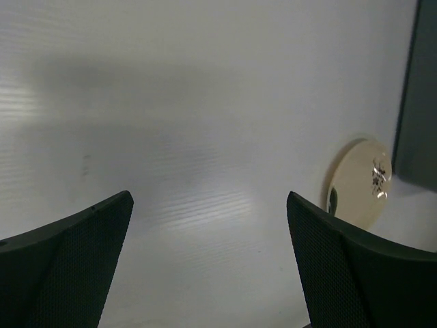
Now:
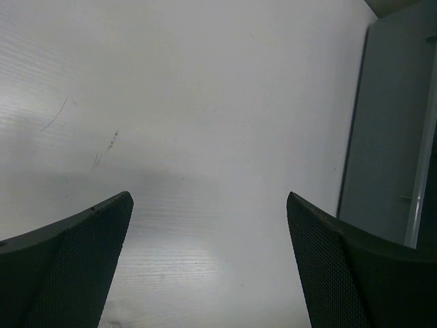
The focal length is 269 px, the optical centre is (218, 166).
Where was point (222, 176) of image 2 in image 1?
[236, 164]
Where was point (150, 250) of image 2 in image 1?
[164, 267]
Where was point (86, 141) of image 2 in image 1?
[46, 177]
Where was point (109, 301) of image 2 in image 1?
[132, 325]
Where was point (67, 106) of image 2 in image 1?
[4, 144]
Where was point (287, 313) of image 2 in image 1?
hidden
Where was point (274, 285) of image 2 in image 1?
hidden
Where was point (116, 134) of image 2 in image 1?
[82, 157]
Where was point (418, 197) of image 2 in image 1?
out of view
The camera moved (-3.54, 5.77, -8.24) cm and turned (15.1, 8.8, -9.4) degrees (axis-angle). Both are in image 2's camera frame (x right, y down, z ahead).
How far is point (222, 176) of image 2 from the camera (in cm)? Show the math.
Match in image 1: (236, 164)
Lens distortion: small
Without the rotation = (236, 164) rotated by (-15.1, -8.8, 9.4) degrees = (189, 236)
Disparity in y = 236 - 176 = 60 px
Pixels from centre = 236 - 166 = 70 px
Depth = (focal length × move down - pixels from centre × move ahead) / disparity = (269 × 5.77 - 70 × (-8.24)) / 60 = (1552.13 - (-576.8)) / 60 = 2128.93 / 60 = 35.5 cm
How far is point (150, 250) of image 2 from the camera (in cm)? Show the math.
Match in image 1: (164, 267)
Lens distortion: small
Without the rotation = (164, 267) rotated by (-15.1, -8.8, 9.4) degrees = (81, 351)
Disparity in y = 351 - 250 = 101 px
Pixels from centre = 351 - 166 = 185 px
Depth = (focal length × move down - pixels from centre × move ahead) / disparity = (269 × 5.77 - 185 × (-8.24)) / 101 = (1552.13 - (-1524.4)) / 101 = 3076.53 / 101 = 30.5 cm
